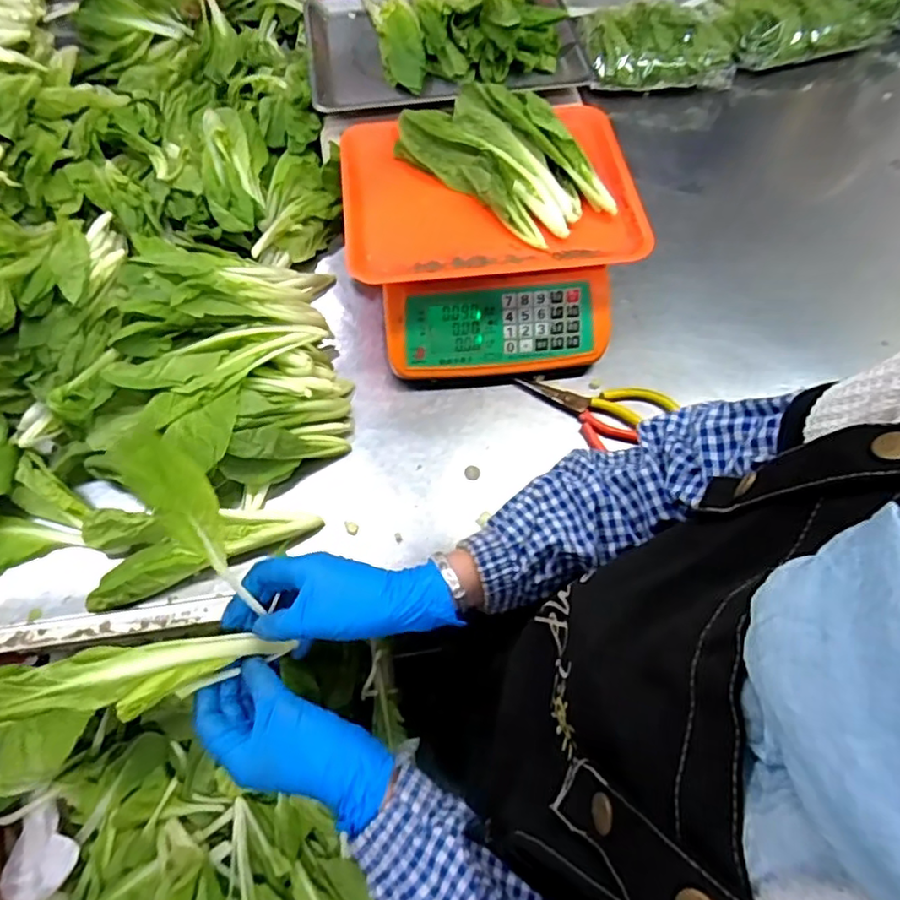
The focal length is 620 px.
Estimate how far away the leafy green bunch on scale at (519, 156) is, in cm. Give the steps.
Edges: (405, 110), (574, 223)
Actual size ≈ 21.5 cm
Size in the image = √((574 − 405)² + (223 − 110)²) = 203 px
Depth = focal length × actual size / size in the image = 620 × 21.5 / 203 = 65.7 cm
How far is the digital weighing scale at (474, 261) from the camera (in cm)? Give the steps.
Edges: (344, 243), (654, 243)
Actual size ≈ 34.6 cm
Size in the image = 654 − 344 = 310 px
Depth = focal length × actual size / size in the image = 620 × 34.6 / 310 = 69.2 cm
